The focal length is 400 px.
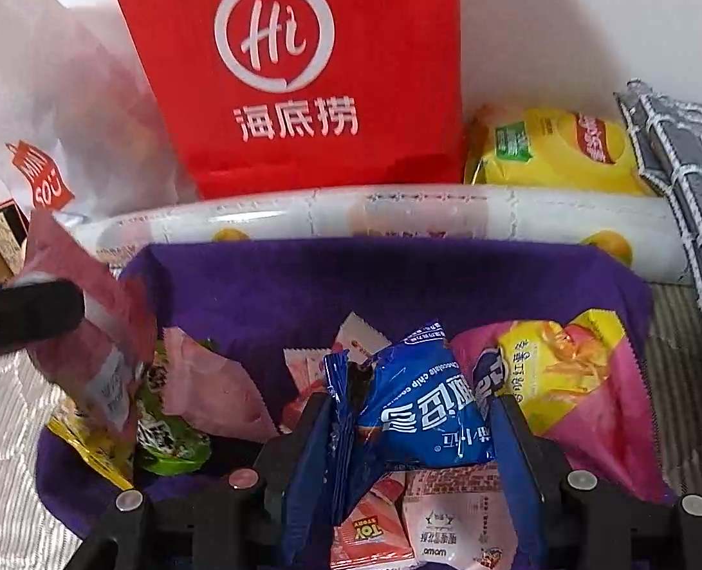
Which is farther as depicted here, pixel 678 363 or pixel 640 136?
pixel 640 136

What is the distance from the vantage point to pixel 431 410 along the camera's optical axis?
0.360 ft

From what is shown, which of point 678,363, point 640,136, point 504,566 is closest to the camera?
point 504,566

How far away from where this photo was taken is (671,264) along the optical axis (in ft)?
0.619

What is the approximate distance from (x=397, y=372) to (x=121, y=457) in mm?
174

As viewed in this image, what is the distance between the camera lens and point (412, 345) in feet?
0.420

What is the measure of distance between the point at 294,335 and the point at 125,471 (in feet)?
0.448

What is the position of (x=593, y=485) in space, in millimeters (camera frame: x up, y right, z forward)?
(-42, 49, 64)

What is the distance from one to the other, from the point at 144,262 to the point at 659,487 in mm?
333

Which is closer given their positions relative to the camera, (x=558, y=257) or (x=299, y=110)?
(x=558, y=257)

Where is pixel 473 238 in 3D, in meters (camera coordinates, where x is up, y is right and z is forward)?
(0.028, 0.071, 0.223)

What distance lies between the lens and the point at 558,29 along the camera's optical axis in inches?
9.70

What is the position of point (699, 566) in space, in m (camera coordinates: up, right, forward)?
(-0.049, 0.058, 0.035)

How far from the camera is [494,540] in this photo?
11.4 cm

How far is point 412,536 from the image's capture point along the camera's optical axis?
13.7 centimetres

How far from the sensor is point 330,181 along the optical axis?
28.4 centimetres

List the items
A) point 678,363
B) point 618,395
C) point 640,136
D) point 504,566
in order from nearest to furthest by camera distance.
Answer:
point 504,566 → point 618,395 → point 678,363 → point 640,136

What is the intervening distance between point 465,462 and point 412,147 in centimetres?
20.1

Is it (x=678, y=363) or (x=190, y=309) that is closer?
(x=678, y=363)

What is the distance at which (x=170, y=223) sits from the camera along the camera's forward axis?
0.278 meters

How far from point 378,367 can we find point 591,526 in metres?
0.082

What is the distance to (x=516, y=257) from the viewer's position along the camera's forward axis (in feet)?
0.703

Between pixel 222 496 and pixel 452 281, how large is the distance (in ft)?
0.611
